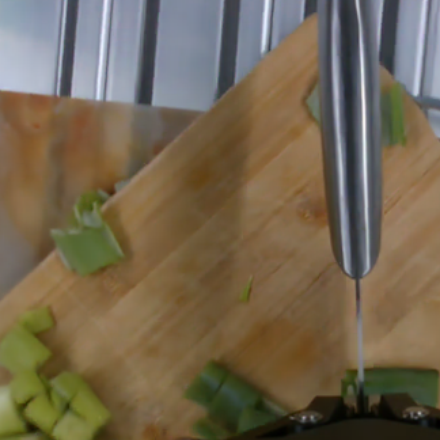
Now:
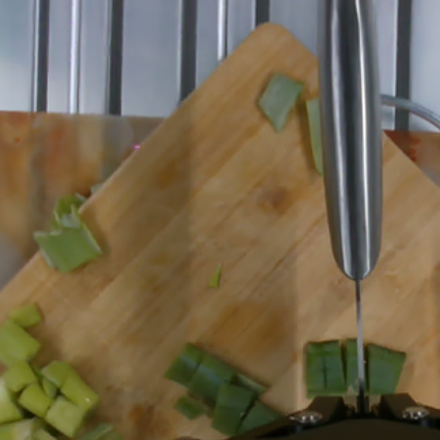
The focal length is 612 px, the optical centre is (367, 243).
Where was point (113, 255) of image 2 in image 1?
[136, 260]
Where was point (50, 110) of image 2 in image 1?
[75, 95]
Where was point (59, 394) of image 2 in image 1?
[68, 408]
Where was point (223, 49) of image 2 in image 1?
[267, 40]
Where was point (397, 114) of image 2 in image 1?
out of view
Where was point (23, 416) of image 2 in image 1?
[28, 429]
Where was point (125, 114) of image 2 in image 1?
[156, 105]
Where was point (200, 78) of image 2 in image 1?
[241, 70]
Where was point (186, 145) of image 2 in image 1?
[223, 144]
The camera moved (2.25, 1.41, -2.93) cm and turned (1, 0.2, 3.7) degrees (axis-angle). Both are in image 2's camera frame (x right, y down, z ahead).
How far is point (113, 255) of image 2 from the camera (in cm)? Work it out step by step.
Same point in image 1: (136, 260)
Lens distortion: small
Without the rotation = (136, 260) rotated by (-1, -0.2, -3.7) degrees = (135, 286)
Disparity in y = 286 - 255 = 31 px
Pixels from centre = 286 - 243 = 43 px
Depth = (focal length * move down - pixels from centre * move ahead) / disparity = (612 * 1.41 - 43 * (-2.93)) / 31 = (862.92 - (-125.99)) / 31 = 988.91 / 31 = 31.9 cm
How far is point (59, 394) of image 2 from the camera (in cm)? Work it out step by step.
Same point in image 1: (68, 408)
Lens distortion: small
Without the rotation = (68, 408) rotated by (-1, -0.2, -3.7) degrees = (76, 439)
Disparity in y = 439 - 394 = 45 px
Pixels from centre = 439 - 243 = 196 px
Depth = (focal length * move down - pixels from centre * move ahead) / disparity = (612 * 1.41 - 196 * (-2.93)) / 45 = (862.92 - (-574.28)) / 45 = 1437.2 / 45 = 31.9 cm
